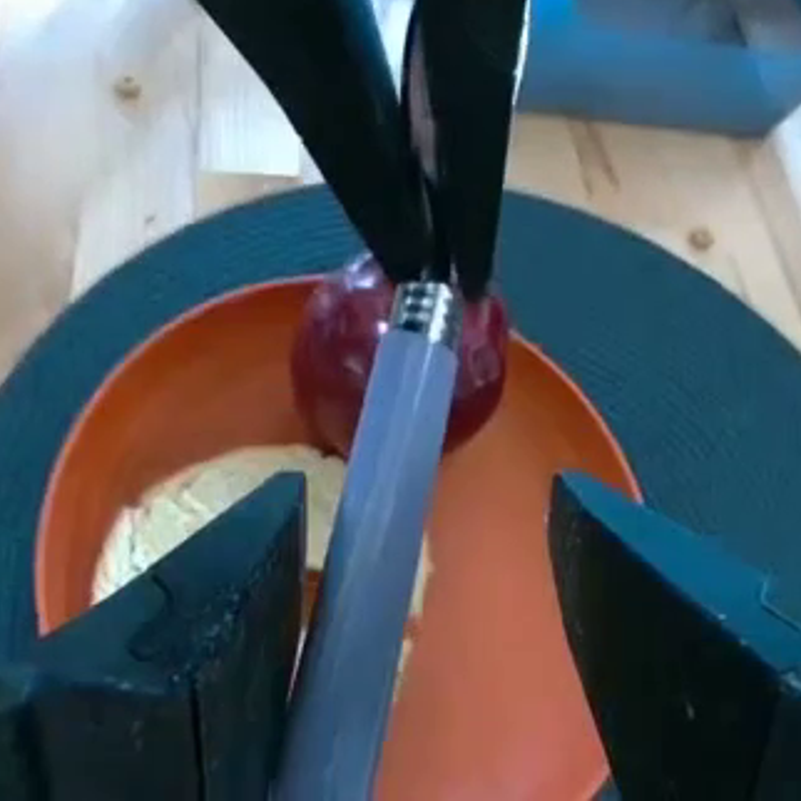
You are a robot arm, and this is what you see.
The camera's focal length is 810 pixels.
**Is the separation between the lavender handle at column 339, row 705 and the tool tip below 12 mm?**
No

